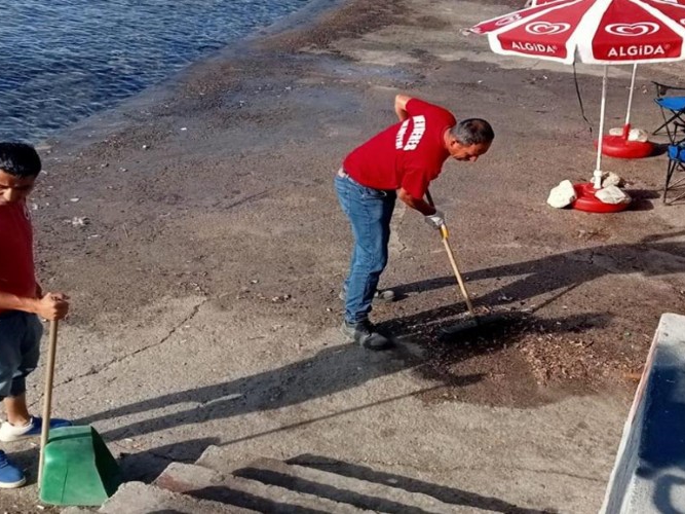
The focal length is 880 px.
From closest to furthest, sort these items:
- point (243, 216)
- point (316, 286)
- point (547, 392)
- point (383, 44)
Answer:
1. point (547, 392)
2. point (316, 286)
3. point (243, 216)
4. point (383, 44)

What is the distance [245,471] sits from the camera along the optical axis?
4892 millimetres

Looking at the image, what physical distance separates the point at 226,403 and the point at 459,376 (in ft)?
5.45

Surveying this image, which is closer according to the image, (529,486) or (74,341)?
(529,486)

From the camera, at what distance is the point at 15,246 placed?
15.3 ft

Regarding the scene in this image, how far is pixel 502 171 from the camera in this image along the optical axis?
33.9 ft

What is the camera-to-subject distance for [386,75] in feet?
47.4

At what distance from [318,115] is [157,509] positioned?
8776mm

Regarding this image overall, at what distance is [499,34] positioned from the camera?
840 cm

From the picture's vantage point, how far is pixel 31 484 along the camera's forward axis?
5033 millimetres

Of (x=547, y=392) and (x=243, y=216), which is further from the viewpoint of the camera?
(x=243, y=216)

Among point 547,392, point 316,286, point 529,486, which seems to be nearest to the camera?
point 529,486

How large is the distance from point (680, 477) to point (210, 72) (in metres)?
12.5

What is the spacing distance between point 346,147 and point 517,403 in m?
5.69

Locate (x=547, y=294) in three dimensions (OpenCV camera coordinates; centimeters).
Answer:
(174, 32, 754)

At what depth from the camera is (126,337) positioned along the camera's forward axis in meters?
6.66

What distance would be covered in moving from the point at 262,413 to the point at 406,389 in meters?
1.03

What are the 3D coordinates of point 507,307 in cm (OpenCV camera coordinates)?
(136, 42, 732)

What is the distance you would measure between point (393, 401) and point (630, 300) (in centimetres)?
257

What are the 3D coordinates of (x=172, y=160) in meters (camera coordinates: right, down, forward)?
(-2.05, -1.15, 10.59)

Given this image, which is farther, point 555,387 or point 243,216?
point 243,216

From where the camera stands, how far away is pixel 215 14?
1927 cm

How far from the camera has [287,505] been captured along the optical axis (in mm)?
4382
